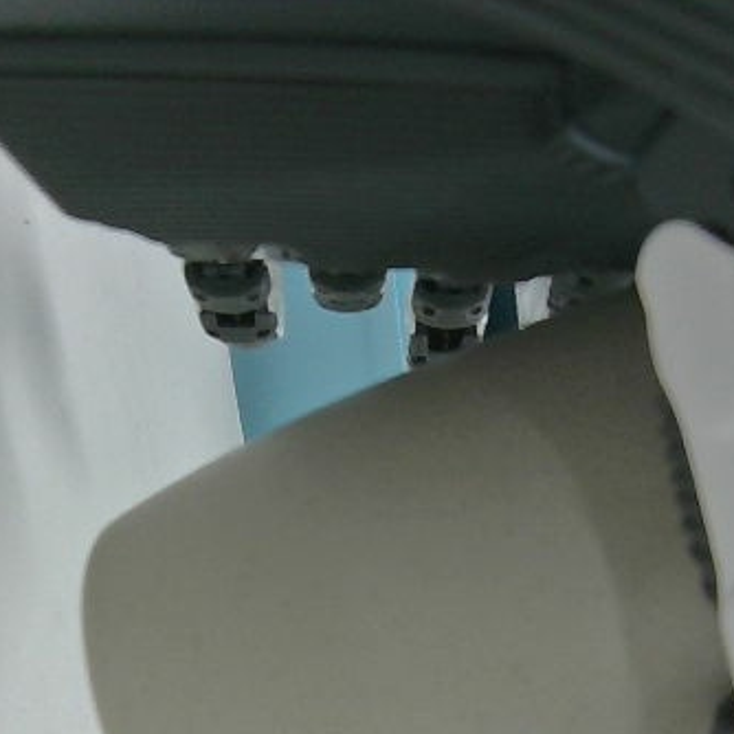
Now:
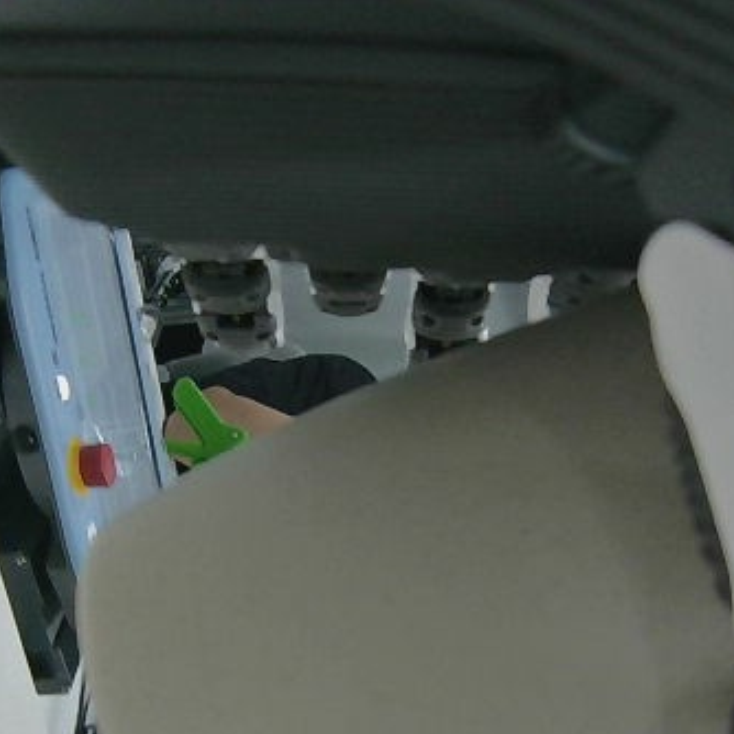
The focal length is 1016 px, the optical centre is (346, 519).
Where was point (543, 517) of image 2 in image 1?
moved
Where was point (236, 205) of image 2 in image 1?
on the gripper
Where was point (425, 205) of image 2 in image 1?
on the gripper
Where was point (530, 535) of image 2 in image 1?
moved
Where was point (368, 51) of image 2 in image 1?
on the gripper
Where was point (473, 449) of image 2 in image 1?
moved
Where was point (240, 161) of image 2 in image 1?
on the gripper
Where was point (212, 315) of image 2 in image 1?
on the gripper
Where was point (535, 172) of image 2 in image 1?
on the gripper
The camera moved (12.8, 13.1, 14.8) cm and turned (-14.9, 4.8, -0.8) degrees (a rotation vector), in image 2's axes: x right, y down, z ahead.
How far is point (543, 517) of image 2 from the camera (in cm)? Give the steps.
Same point in image 1: it moved, so can't triangulate
Depth: about 10.8 cm
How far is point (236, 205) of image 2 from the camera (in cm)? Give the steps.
Same point in image 1: it moves with the camera, so can't triangulate
Depth: about 8.9 cm
